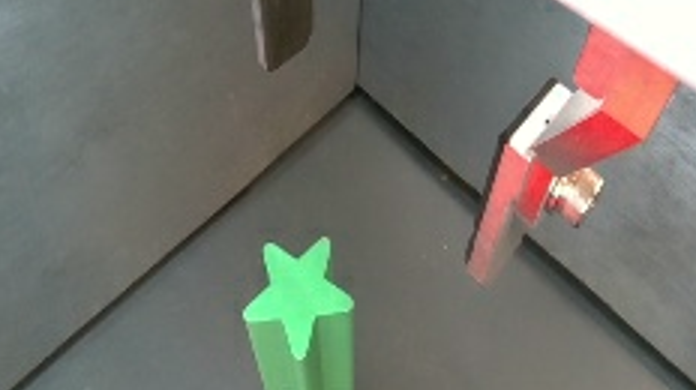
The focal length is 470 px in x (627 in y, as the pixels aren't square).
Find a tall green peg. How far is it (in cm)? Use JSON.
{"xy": [301, 328], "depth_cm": 14.7}
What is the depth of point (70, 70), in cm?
29.6
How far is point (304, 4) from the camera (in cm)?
12.9
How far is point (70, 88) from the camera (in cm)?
29.7
